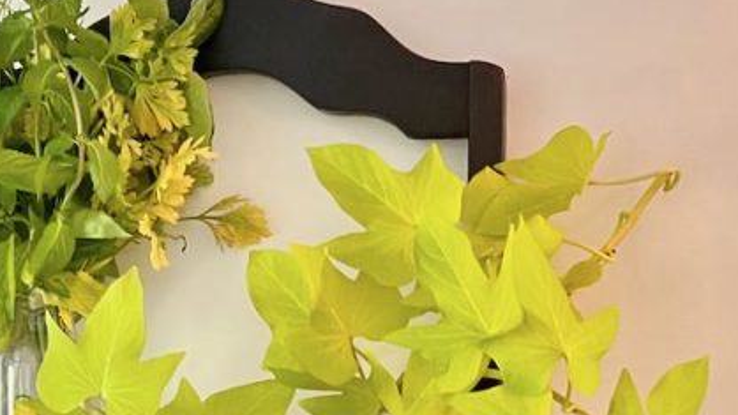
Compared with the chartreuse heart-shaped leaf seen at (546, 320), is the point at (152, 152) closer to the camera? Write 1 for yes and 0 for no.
0

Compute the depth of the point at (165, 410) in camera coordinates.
1.41 m from the camera.

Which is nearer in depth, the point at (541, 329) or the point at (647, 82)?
The point at (541, 329) is nearer.

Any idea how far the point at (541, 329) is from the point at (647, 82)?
That's roughly 0.36 m.

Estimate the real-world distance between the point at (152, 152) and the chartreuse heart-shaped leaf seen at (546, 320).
Looks like 0.39 m.

